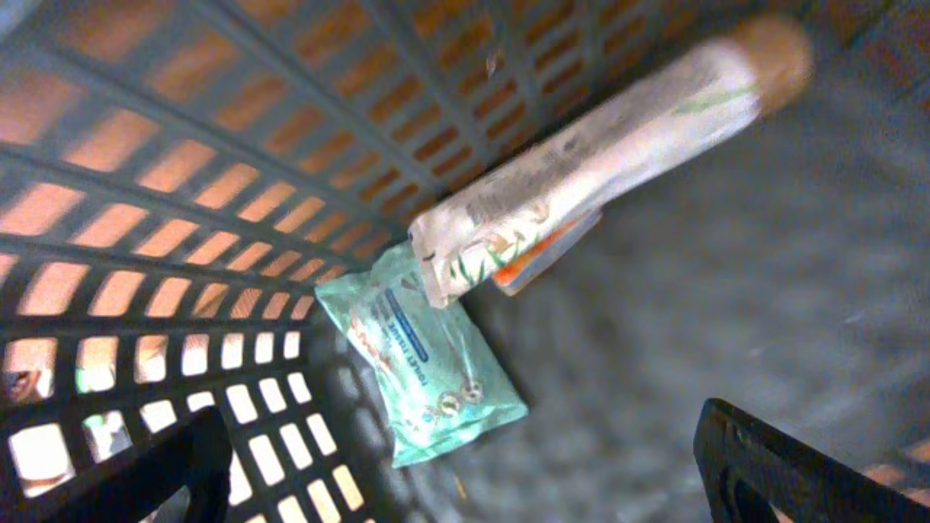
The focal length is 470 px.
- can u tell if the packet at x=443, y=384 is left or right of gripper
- left
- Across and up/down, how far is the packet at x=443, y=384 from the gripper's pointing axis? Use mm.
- left 12 millimeters and down 107 millimeters
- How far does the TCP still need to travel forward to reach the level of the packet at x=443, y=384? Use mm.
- 139 millimeters
